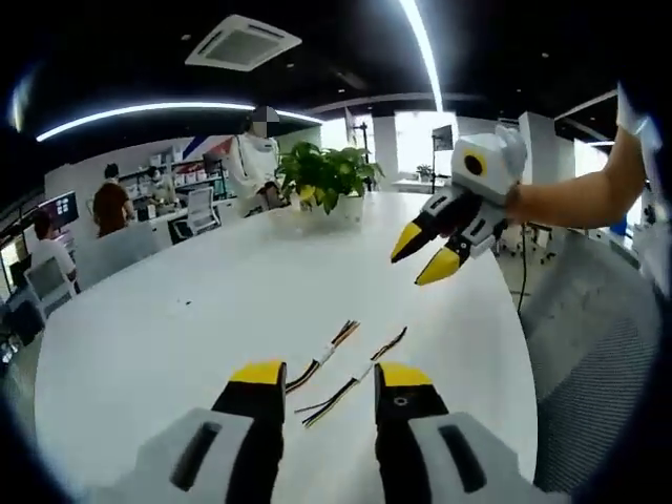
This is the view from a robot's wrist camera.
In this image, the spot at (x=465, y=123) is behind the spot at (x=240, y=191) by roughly 8 ft.
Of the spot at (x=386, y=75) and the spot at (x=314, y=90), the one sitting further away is the spot at (x=314, y=90).
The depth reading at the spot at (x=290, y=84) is 11 ft.
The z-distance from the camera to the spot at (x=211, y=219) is 9 ft.
